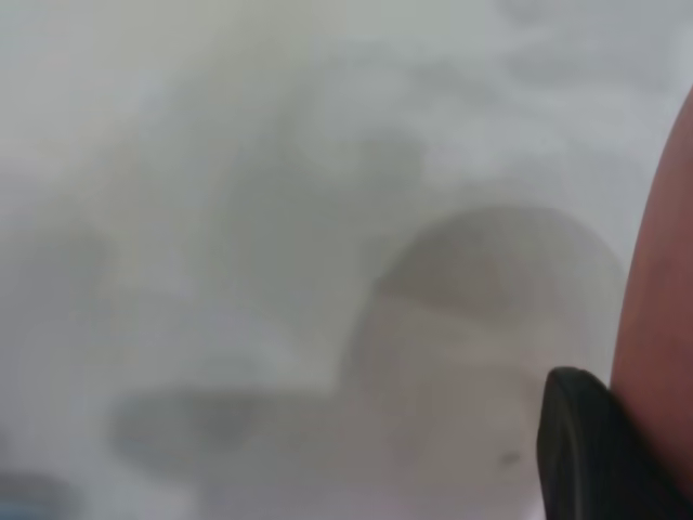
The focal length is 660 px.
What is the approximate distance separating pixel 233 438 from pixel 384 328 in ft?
0.265

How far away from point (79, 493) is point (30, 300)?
0.079m

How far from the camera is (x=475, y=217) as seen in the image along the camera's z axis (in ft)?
1.055

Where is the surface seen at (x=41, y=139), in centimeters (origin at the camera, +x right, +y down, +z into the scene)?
(-13.3, -5.5, 28.5)

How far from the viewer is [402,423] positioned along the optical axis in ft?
0.957

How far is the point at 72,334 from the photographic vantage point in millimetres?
272

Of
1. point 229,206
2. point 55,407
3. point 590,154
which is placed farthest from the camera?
point 590,154

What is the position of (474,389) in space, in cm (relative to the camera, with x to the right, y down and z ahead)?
(5.5, 5.5, 30.2)

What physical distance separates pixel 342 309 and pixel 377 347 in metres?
0.023

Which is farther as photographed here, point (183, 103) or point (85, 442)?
point (183, 103)

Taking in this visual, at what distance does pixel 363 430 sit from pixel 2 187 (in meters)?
0.182

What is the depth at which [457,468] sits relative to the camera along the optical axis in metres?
0.292

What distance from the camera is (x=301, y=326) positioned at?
0.292m

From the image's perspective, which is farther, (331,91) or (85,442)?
(331,91)

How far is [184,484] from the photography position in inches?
10.59

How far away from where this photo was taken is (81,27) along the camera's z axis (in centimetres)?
30.0

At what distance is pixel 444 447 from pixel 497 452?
0.97 inches

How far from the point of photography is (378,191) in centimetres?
31.4

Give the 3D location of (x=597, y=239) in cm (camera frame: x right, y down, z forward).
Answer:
(12.1, -1.4, 33.3)

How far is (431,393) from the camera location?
0.297 metres

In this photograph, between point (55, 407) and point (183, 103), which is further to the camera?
point (183, 103)

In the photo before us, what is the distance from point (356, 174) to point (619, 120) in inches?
5.82

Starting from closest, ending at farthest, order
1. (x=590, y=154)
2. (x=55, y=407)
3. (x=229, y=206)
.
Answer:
(x=55, y=407), (x=229, y=206), (x=590, y=154)
